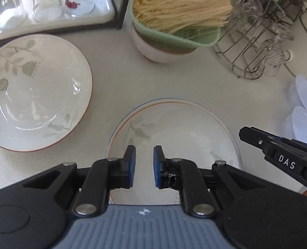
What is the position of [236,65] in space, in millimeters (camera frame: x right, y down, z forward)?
(189, -130, 412)

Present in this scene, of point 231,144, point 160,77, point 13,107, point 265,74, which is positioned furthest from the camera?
point 265,74

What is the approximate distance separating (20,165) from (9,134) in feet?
0.150

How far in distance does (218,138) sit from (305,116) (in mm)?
290

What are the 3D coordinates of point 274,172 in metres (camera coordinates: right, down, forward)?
(0.247, 0.104, 0.348)

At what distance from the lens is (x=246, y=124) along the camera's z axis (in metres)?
0.364

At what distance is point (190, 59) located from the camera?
14.71 inches

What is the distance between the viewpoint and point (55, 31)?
292 millimetres

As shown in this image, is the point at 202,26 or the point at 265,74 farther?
the point at 265,74

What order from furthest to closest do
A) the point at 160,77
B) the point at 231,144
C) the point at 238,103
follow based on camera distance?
the point at 238,103 > the point at 160,77 > the point at 231,144

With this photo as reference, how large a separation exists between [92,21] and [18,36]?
13.9 cm

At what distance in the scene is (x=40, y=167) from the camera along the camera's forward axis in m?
0.232

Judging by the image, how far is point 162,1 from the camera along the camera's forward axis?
0.237 m

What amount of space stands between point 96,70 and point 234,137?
0.266 metres

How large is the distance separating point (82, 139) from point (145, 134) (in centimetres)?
8.8

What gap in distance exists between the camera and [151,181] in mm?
267

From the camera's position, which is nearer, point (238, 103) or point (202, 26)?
point (202, 26)

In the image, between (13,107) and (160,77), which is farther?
(160,77)

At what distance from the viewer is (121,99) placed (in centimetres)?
30.2

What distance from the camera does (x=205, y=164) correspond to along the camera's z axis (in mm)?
300

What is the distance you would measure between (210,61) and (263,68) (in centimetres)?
17.2

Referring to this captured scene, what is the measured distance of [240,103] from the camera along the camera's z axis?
0.376m

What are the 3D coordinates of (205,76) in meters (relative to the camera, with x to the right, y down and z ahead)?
(0.102, -0.091, 0.370)
